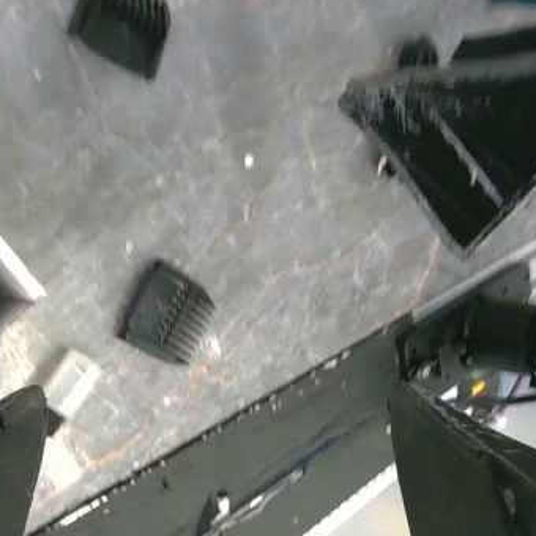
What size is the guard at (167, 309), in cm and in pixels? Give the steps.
Physical span ≈ 4.9 cm
Edge pixels: (147, 352), (185, 275)
Apparent span = √((185 - 147)² + (352 - 275)²) = 86 px
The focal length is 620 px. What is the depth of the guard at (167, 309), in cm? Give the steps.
Depth = focal length · physical span / apparent span = 620 · 4.9 / 86 = 35.3 cm
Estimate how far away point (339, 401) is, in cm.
45.7
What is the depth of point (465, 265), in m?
0.539
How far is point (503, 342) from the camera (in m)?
0.500
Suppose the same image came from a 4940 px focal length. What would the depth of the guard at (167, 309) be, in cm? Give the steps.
Depth = focal length · physical span / apparent span = 4940 · 4.9 / 86 = 281.5 cm
